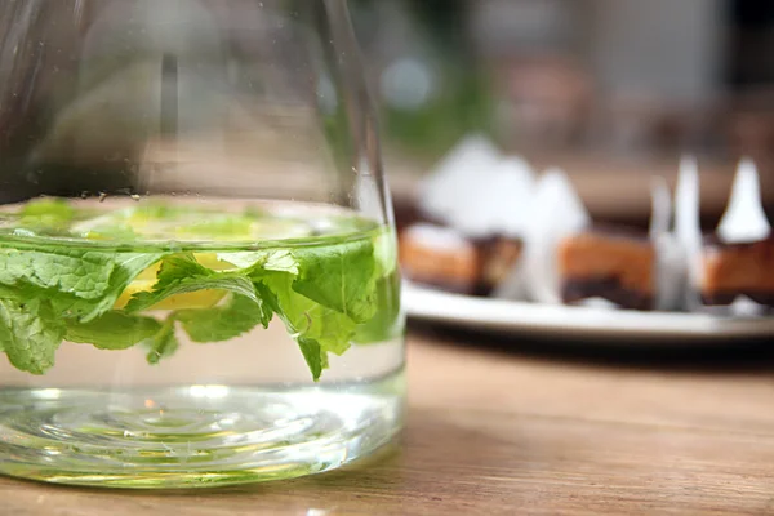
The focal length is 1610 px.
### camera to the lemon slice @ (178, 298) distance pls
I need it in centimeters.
54.1 cm.

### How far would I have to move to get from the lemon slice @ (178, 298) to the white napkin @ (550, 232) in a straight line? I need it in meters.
0.287 m.

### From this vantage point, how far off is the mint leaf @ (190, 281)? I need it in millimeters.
536 mm.

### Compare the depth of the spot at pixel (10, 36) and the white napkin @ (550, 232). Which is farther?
The white napkin @ (550, 232).

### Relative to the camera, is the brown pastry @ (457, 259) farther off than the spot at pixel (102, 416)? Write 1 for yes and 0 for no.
1

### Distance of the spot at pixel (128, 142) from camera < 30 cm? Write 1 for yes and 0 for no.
0

